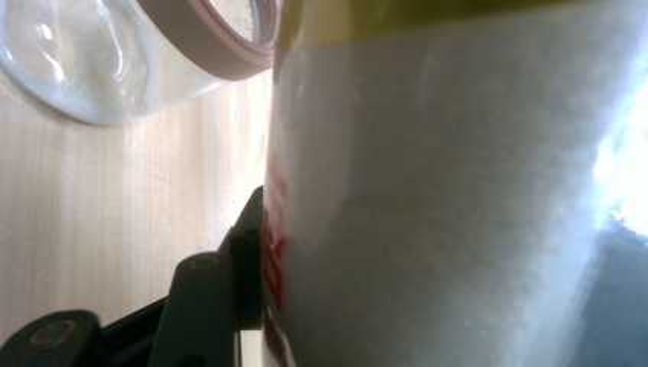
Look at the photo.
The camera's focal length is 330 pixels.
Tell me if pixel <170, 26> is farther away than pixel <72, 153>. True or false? false
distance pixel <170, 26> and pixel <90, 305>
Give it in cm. 11.7
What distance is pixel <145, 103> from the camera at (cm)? 17.9
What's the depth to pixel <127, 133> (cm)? 16.7
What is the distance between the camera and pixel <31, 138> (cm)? 12.9
